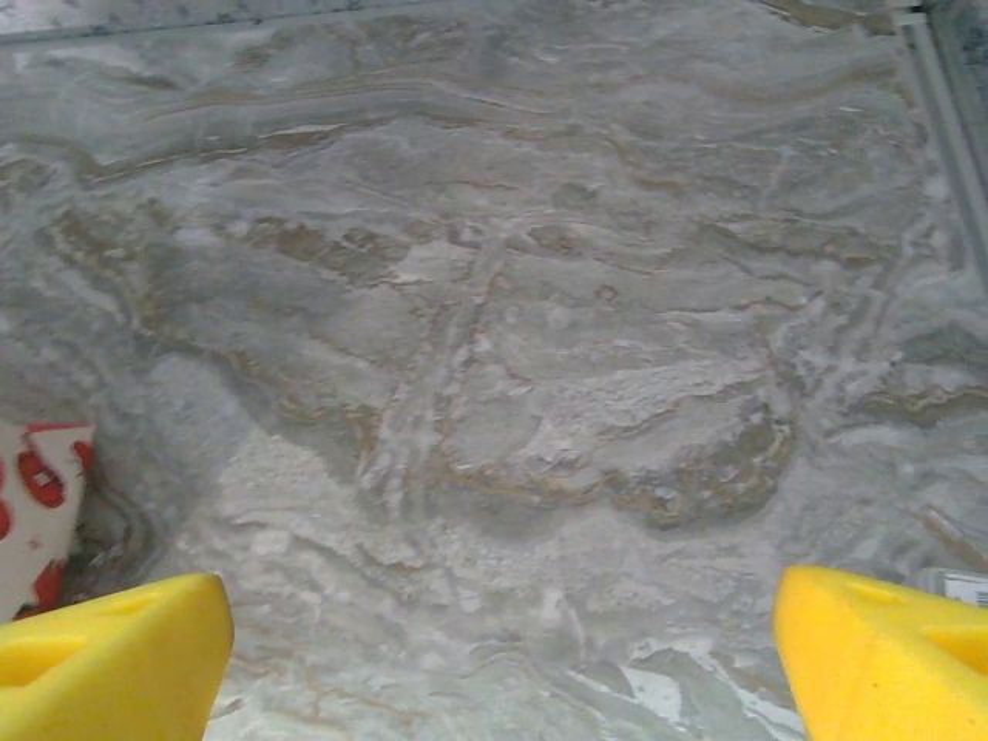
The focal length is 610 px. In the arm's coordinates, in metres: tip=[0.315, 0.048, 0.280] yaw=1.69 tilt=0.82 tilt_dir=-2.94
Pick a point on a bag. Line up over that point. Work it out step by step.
Bag: at (31, 494)
Spot straight below the gripper: (545, 604)
Offset right in the picture: about -0.258 m
Offset up in the picture: about 0.055 m
Picture right, in the arm's axes = (cos(yaw), sin(yaw)) = (cos(1.69), sin(1.69)) = (-0.119, 0.993)
Picture up, in the arm's axes = (-sin(yaw), cos(yaw)) = (-0.993, -0.119)
Move = offset right * picture right + offset up * picture up = -0.258 * (-0.119, 0.993) + 0.055 * (-0.993, -0.119) = (-0.024, -0.263) m
Goal = tip + move = (0.315, 0.048) + (-0.024, -0.263) = (0.291, -0.215) m
Distance to move = sqrt((-0.024)^2 + (-0.263)^2) = 0.264 m
Lined up already (within 0.02 m)? 0.264 >= 0.02, so no
